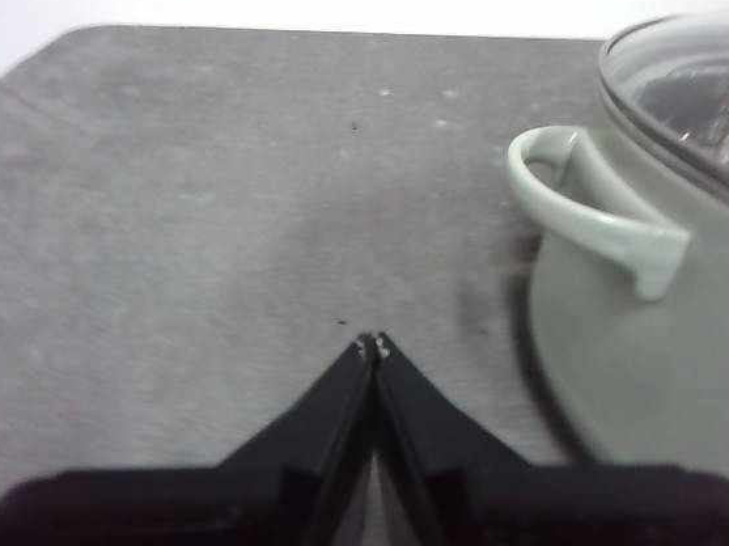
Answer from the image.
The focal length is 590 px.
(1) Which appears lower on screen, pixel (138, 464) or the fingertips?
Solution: Pixel (138, 464)
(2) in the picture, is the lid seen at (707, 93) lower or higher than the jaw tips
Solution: Higher
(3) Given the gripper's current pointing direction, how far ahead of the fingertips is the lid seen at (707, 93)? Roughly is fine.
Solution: Approx. 7 inches
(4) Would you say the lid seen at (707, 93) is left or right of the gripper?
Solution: Right
